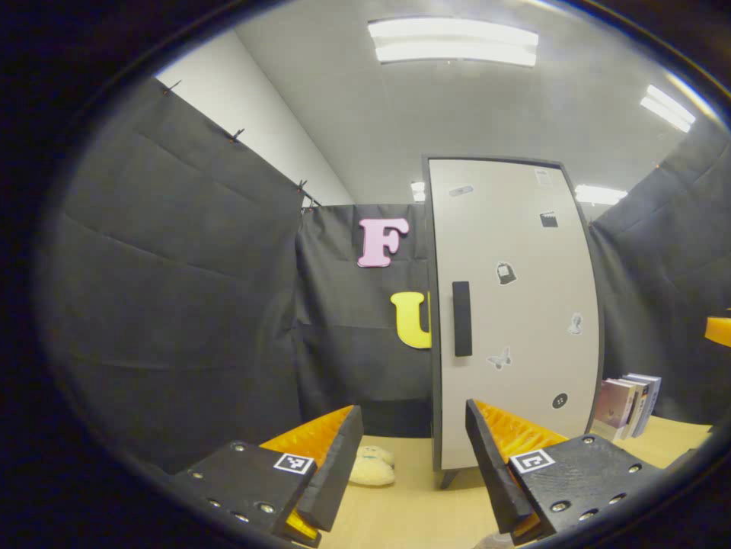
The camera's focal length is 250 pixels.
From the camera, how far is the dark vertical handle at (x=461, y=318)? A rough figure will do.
I'd say 46 cm.
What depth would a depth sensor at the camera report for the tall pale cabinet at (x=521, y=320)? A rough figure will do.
I'd estimate 44 cm.
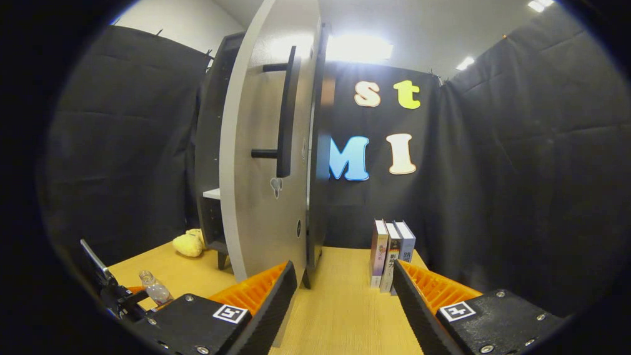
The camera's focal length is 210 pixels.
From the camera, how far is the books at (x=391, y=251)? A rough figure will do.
I'd say 17 cm.
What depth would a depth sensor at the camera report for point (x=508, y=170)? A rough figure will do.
I'd estimate 18 cm.
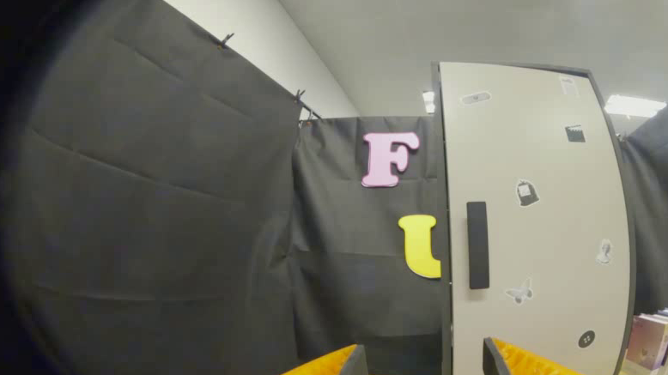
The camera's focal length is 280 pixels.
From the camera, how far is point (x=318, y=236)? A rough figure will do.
I'd say 129 cm.
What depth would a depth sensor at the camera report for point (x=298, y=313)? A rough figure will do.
I'd estimate 117 cm.
